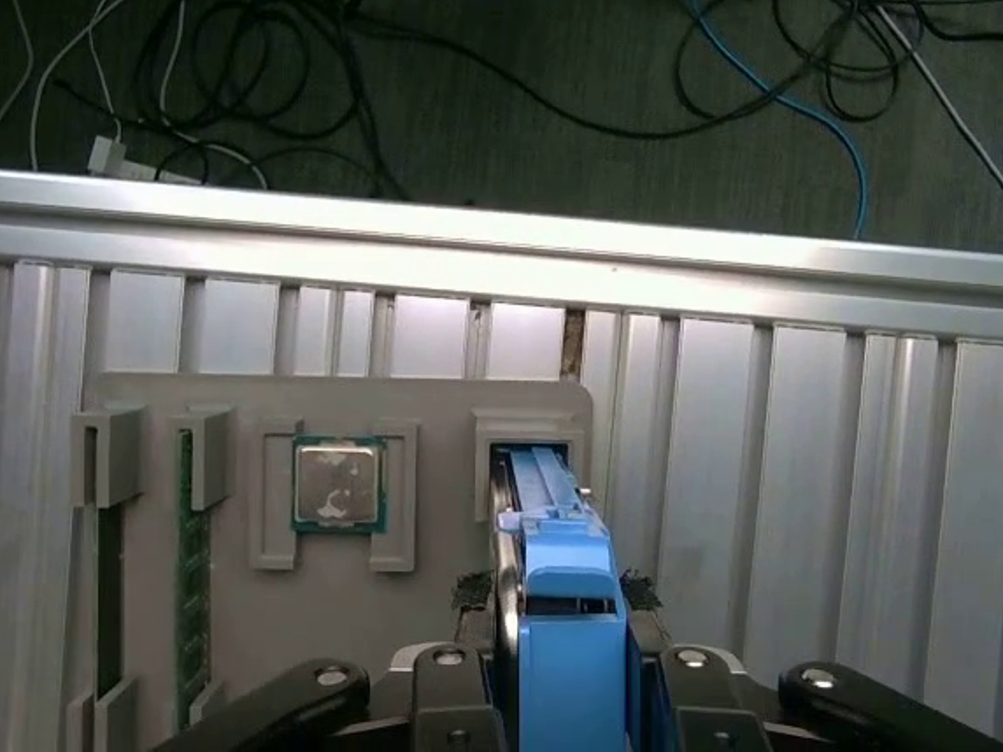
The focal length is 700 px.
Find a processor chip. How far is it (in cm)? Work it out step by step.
Location: (337, 472)
Opposite edges: (338, 439), (338, 530)
Apparent span = 530 - 439 = 91 px
Physical span ≈ 3.6 cm
Distance from the camera = focal length · physical span / apparent span = 700 · 3.6 / 91 = 27.7 cm
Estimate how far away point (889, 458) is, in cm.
29.4
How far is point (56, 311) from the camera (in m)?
0.286
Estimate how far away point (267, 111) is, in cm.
110.9
